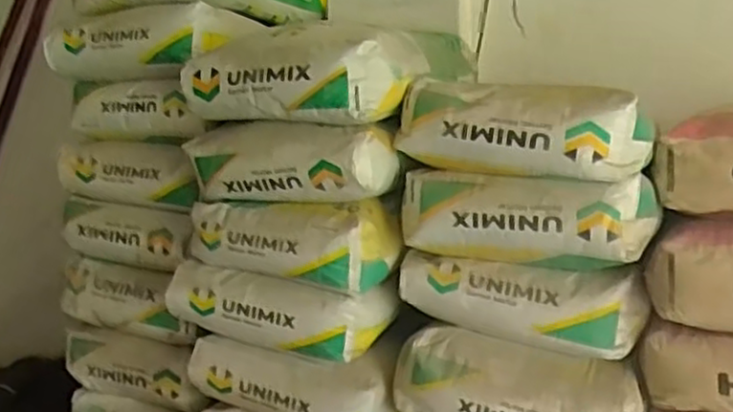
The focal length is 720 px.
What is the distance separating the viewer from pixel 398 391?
3.663ft

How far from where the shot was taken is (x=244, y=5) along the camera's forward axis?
1.384m

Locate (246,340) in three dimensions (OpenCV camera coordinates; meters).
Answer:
(-0.201, 0.225, 1.195)

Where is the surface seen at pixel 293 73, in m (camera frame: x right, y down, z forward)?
(-0.112, -0.203, 1.081)

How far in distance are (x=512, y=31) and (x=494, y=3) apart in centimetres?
7.8

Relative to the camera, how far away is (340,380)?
114.2 centimetres

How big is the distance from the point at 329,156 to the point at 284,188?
0.105m

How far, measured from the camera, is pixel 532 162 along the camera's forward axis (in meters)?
1.017

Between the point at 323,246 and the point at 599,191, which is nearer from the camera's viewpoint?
the point at 599,191

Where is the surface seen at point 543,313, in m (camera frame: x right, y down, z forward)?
(0.254, 0.154, 1.063)

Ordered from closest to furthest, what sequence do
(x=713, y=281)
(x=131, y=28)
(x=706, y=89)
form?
(x=713, y=281), (x=131, y=28), (x=706, y=89)

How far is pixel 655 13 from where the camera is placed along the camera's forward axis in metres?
1.505

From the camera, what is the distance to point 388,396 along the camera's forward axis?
3.767 ft

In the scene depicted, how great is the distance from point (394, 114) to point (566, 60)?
0.600 meters

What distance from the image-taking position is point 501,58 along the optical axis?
1.538 meters

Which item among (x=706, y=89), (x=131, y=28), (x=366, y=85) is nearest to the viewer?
(x=366, y=85)

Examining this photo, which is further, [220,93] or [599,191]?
[220,93]

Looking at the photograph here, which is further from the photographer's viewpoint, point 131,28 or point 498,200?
point 131,28

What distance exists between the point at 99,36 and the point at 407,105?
0.648 meters

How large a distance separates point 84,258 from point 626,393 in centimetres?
103.9

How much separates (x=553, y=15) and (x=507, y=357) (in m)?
0.799

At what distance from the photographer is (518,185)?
1034 mm

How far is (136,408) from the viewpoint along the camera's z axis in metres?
1.392
